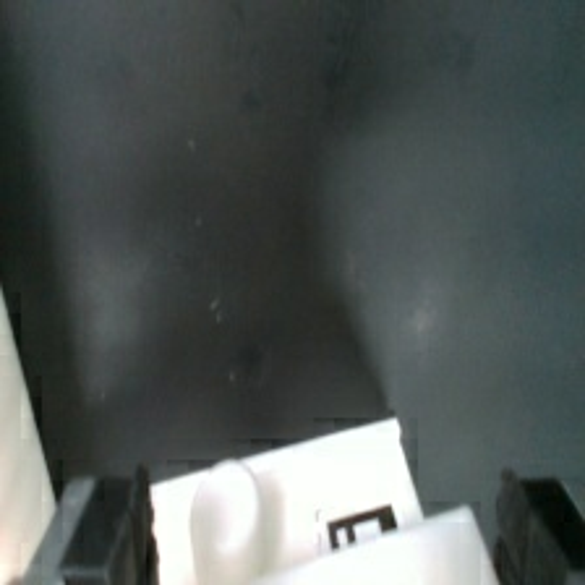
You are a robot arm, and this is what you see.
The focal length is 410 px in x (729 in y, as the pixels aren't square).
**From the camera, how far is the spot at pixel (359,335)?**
It's 5.3 inches away.

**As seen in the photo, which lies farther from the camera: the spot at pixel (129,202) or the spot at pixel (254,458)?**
The spot at pixel (254,458) is further away.

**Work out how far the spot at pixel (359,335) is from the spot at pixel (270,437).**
Around 1.4 inches.

